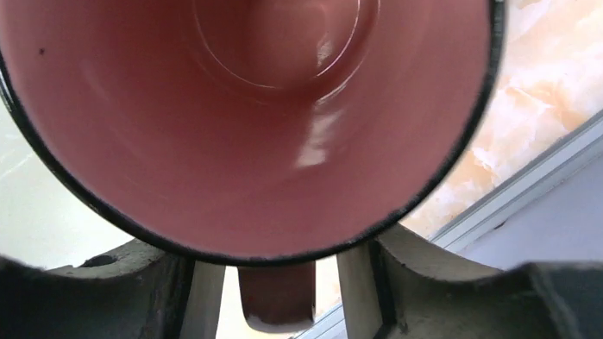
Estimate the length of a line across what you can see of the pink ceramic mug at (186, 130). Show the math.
Actual size ~ 8.1 cm
Opposite edges: (21, 130), (474, 130)
Size in pixels = 474 - 21 = 453 px
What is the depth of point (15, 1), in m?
0.06
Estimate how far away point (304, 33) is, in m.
0.12
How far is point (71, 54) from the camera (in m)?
0.07
